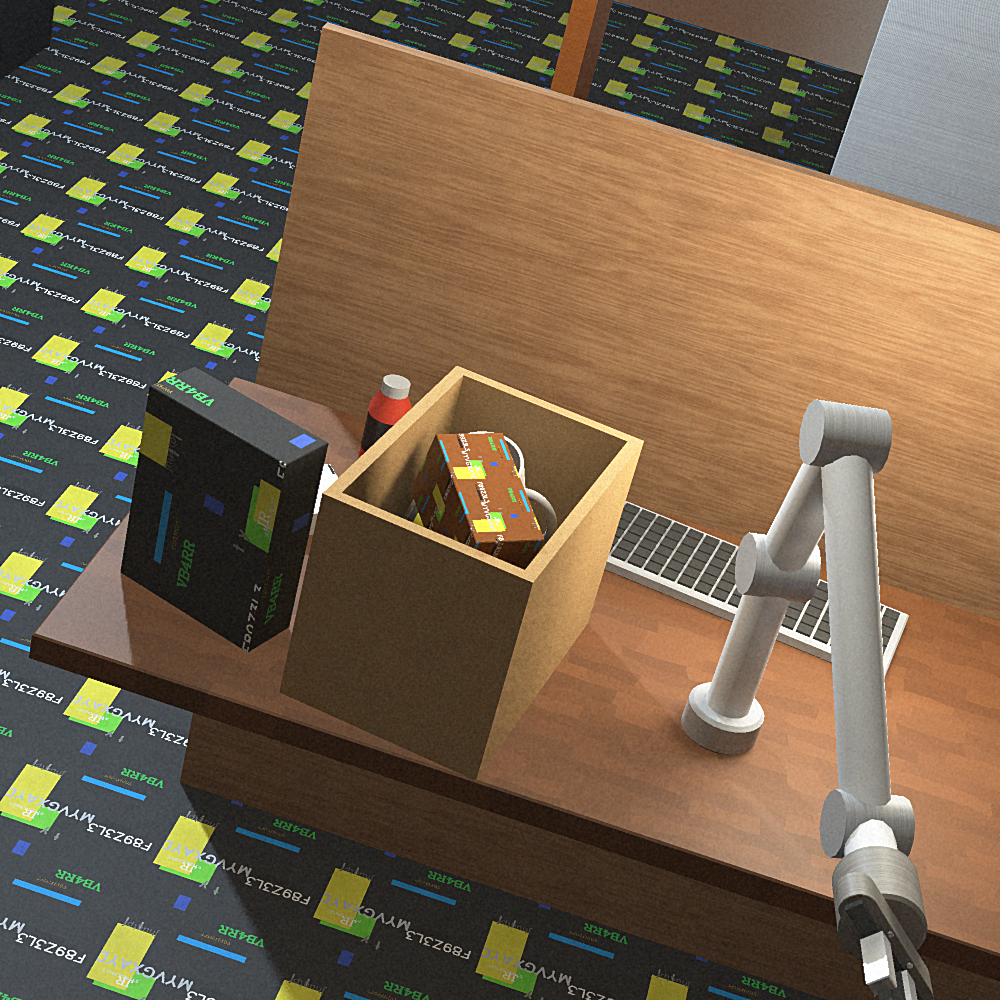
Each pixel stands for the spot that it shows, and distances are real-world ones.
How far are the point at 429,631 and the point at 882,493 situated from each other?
802 mm

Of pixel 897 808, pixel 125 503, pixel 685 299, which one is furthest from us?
pixel 125 503

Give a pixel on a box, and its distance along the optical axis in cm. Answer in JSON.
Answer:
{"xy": [477, 497], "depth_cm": 176.5}

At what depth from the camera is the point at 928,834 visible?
1908 mm

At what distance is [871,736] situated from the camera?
170.3 cm

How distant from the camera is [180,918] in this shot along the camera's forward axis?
8.588 feet

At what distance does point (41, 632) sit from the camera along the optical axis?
186.1cm

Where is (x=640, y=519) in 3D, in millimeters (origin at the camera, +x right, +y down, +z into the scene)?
(154, 21, 2234)

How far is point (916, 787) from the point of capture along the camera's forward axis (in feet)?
6.448

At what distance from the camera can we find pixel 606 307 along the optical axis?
234.6 centimetres

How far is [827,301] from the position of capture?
2283mm

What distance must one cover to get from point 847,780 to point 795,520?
0.774 feet

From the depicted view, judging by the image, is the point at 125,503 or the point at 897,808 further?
the point at 125,503

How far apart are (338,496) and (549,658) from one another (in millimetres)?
303

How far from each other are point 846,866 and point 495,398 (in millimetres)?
598

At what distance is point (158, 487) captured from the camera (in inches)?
74.57

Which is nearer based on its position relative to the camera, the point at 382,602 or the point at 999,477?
the point at 382,602

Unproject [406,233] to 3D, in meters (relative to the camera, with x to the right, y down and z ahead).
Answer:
(-0.108, -0.308, 2.358)
